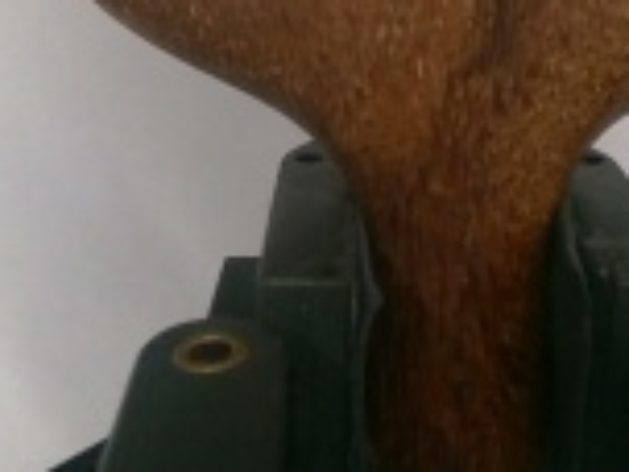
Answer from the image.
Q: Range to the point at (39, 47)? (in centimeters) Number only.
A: 17.1
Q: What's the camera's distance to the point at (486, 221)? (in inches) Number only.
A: 3.0
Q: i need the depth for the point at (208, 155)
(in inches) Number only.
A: 6.8
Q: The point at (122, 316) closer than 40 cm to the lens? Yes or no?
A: Yes
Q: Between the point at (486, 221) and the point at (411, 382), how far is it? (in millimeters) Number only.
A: 15
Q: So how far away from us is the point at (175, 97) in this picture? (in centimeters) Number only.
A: 17.2
